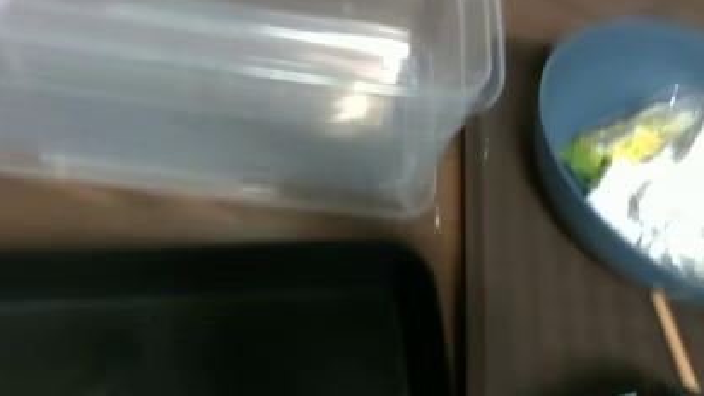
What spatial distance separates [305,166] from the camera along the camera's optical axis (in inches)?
11.88

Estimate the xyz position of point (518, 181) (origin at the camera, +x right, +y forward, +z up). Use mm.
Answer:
(103, 339, 10)

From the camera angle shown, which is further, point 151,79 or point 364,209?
point 364,209

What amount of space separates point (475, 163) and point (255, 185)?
0.133 meters

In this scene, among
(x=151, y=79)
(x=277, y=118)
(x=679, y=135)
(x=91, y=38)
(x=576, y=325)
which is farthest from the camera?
(x=91, y=38)

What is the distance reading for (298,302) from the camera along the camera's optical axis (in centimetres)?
28.2

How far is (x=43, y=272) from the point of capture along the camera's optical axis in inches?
10.09

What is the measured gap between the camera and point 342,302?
285 millimetres

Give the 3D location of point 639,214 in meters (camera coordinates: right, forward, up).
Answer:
(0.160, 0.298, -0.009)

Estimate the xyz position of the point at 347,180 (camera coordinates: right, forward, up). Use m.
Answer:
(-0.002, 0.310, 0.010)

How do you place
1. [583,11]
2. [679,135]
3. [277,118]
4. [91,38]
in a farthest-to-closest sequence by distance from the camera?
[583,11], [91,38], [679,135], [277,118]

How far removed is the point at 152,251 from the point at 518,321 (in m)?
0.187

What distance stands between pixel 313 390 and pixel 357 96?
138 millimetres

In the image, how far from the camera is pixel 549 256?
1.032ft

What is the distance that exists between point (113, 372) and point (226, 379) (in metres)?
0.050

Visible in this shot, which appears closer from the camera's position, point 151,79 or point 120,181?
point 151,79

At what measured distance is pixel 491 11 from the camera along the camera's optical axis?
25.7cm

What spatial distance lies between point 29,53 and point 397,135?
15.9cm

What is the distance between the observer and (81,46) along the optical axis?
228mm

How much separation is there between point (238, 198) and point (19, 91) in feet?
0.368

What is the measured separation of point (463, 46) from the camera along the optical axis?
0.893ft

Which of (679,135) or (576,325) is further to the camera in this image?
(679,135)

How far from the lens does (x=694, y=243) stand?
0.299m
